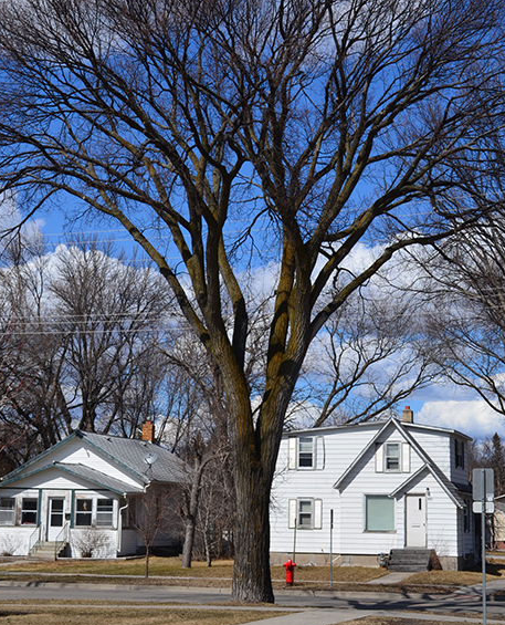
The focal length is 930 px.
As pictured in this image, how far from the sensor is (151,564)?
39.4 m

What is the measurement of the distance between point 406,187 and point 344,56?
319 cm

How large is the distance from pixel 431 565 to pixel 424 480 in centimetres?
359

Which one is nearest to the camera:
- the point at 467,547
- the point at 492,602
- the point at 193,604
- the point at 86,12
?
the point at 86,12

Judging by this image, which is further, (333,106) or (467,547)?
(467,547)

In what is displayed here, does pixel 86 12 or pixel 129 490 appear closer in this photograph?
pixel 86 12

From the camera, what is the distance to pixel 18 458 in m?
54.4

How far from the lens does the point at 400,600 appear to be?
25.4m

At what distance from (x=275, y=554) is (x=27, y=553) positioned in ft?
37.8

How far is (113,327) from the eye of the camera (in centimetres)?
5257

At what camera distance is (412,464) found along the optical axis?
39827mm

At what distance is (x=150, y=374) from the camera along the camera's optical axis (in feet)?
189

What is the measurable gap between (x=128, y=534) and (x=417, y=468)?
552 inches

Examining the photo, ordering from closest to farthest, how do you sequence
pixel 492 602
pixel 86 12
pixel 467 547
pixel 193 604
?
pixel 86 12 → pixel 193 604 → pixel 492 602 → pixel 467 547

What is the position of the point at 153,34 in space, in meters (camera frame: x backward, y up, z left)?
(-17.12, 5.16, 1.85)

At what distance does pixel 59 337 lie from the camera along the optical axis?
171 ft

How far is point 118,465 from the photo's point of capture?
44.6 metres

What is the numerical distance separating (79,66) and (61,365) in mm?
35866

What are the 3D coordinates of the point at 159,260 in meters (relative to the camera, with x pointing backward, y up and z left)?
(-20.21, 1.13, 2.02)

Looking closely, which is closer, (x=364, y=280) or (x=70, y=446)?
(x=364, y=280)

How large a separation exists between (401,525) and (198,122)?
25188mm

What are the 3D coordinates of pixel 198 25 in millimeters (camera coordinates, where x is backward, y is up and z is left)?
(-17238, 5365, 1016)

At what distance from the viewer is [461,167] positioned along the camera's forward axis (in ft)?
62.7
